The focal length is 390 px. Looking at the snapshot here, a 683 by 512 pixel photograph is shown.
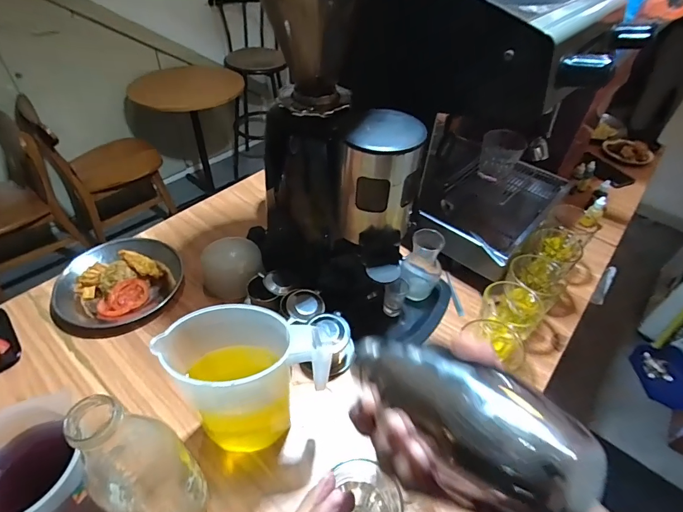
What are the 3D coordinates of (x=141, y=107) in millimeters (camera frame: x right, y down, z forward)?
(-1176, -875, 2295)

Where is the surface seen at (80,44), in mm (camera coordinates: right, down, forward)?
(-1333, -1080, 1990)

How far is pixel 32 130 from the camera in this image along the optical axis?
1649 mm

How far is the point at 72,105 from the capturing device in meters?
2.07

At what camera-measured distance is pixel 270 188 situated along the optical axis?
68.9cm

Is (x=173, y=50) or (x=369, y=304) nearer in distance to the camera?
(x=369, y=304)

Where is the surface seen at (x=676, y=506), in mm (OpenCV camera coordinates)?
(1298, 969, 1511)

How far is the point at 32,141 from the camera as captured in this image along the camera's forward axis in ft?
5.43

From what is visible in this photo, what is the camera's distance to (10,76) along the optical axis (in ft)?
6.00

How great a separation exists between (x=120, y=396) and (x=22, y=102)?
6.237 feet

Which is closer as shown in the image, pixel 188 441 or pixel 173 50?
pixel 188 441

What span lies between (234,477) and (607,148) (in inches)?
49.52

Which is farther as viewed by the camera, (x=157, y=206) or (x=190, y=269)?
(x=157, y=206)

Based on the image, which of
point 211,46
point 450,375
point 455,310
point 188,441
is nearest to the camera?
point 450,375

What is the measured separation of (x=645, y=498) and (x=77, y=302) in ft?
6.73

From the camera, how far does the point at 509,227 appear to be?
2.515ft

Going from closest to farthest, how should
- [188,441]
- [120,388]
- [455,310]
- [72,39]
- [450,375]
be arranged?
[450,375] → [188,441] → [120,388] → [455,310] → [72,39]

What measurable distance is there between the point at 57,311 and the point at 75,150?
1.91m

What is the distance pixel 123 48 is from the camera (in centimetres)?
213.1

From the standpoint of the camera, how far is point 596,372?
1736 millimetres

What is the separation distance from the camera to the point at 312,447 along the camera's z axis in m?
0.55

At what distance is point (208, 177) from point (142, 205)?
1.460 feet

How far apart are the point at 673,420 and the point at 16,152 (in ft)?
10.87
